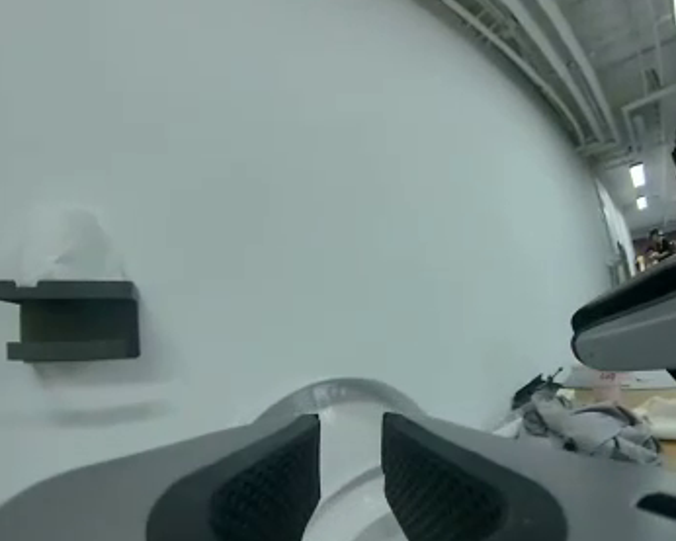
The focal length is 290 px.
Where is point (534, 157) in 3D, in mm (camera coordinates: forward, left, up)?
(1487, -1163, 683)

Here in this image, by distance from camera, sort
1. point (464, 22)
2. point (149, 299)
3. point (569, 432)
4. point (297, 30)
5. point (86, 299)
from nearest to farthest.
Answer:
point (86, 299), point (149, 299), point (569, 432), point (297, 30), point (464, 22)

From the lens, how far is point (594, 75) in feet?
5.152

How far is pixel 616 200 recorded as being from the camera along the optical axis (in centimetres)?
344.1

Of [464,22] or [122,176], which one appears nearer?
[122,176]

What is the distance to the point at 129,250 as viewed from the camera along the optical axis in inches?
15.46

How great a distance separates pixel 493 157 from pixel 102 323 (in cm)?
137.5

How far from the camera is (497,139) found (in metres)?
1.191

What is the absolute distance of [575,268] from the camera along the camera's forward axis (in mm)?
1565

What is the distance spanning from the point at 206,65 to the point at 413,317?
2.333 feet

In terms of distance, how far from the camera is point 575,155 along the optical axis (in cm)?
248.7

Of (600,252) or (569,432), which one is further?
(600,252)

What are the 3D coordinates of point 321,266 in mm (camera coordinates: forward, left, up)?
(564, 32, 8)

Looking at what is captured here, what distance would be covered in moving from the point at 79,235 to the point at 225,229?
22.4 cm

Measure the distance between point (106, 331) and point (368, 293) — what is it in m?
0.468

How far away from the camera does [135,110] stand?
421 mm

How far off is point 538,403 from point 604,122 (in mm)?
3291

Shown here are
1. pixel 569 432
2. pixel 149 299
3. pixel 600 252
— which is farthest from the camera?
pixel 600 252

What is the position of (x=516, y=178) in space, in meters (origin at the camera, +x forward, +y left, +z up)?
(1.220, -0.839, 0.438)

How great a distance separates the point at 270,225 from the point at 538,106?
2.565 metres

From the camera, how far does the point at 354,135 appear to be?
0.684m

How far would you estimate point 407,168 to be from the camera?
768 millimetres
